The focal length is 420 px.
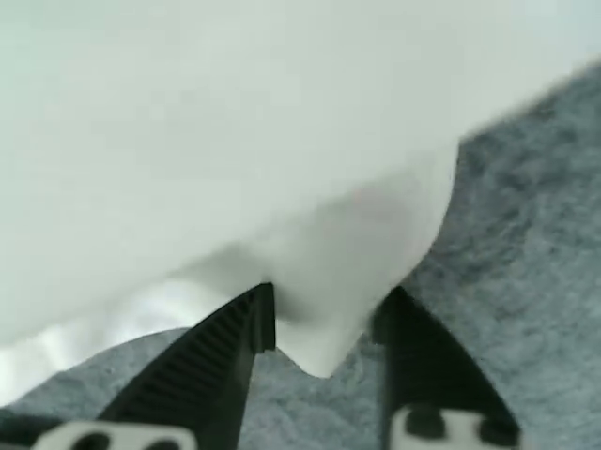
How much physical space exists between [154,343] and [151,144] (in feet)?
0.222

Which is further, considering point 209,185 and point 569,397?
point 569,397

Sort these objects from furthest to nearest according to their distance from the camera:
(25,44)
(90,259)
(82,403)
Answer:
(82,403), (90,259), (25,44)

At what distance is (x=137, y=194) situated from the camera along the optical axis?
0.359 feet

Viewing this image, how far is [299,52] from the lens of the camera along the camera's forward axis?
9.6cm

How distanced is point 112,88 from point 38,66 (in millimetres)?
16

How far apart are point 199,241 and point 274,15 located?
60 millimetres

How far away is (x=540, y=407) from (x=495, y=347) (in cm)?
4.7

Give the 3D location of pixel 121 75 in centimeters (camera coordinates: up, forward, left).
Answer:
(3.4, 9.5, 3.9)

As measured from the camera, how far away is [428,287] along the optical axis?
0.429ft

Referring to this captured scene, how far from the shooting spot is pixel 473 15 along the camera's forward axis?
0.304 feet

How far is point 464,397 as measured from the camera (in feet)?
0.269

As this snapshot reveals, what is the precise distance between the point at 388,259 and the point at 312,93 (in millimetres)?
49

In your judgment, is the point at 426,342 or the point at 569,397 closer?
the point at 426,342

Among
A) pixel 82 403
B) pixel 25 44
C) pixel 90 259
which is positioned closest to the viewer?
pixel 25 44

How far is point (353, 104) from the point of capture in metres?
0.102

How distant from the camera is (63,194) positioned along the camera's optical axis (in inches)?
4.25

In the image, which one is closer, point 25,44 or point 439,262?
point 25,44

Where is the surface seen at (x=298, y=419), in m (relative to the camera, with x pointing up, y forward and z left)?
(-0.076, 0.166, 0.000)

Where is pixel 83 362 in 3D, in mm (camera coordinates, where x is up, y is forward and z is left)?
(-45, 139, 70)

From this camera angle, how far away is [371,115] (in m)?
0.104

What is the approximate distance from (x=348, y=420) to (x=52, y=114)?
14.6cm

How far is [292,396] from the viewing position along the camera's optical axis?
15.8cm
